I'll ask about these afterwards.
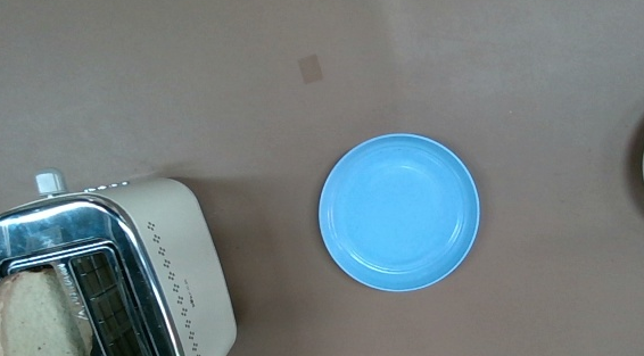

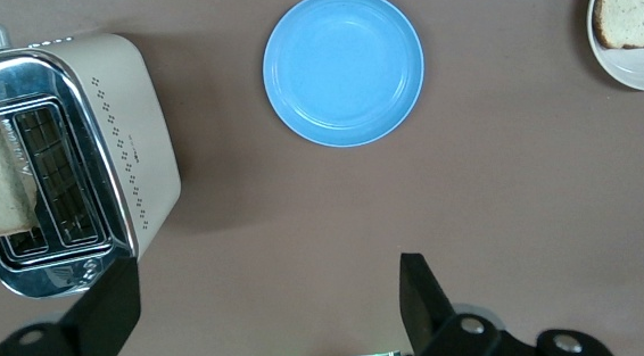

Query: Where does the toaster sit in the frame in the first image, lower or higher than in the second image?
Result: lower
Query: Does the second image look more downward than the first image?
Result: yes
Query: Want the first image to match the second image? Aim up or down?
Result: down
